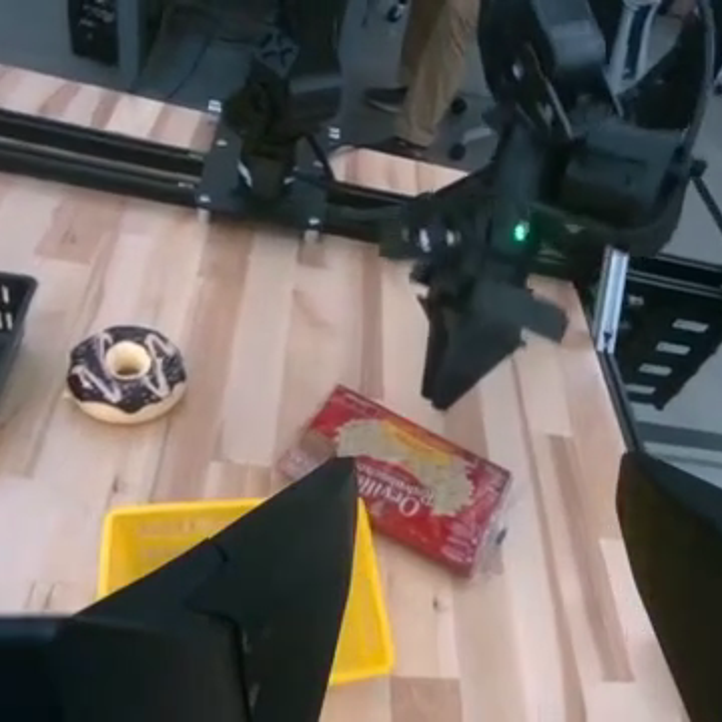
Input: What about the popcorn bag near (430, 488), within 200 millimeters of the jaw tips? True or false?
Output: false
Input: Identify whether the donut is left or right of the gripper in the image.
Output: left
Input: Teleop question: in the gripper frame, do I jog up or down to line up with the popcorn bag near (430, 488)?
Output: down
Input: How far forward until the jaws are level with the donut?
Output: 341 millimeters
